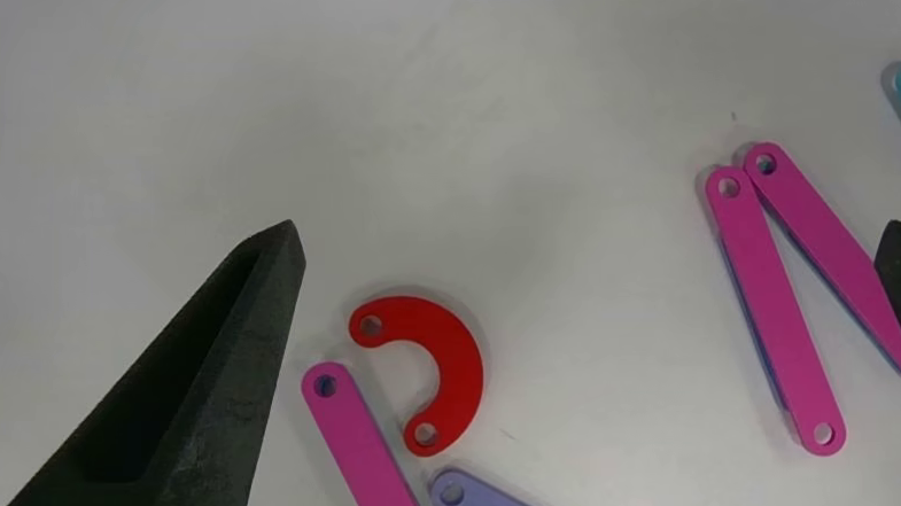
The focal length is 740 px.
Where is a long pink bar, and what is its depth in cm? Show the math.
Location: (792, 362)
Opposite edges: (718, 170), (828, 455)
Size in the image = √((828 - 718)² + (455 - 170)²) = 305 px
Real size ≈ 13.0 cm
Distance = focal length · real size / size in the image = 740 · 13.0 / 305 = 31.5 cm
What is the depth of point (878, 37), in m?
0.34
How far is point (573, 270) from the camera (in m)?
0.32
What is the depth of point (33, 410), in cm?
30.1
